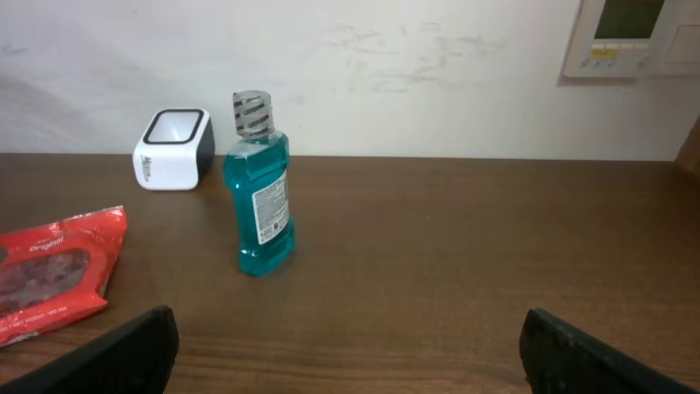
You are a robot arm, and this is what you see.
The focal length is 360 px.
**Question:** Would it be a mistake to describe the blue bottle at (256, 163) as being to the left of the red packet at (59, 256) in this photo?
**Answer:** yes

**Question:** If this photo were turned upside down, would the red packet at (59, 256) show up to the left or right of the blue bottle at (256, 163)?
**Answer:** right

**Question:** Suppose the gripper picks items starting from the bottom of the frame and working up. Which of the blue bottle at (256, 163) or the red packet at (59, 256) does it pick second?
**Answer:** the blue bottle

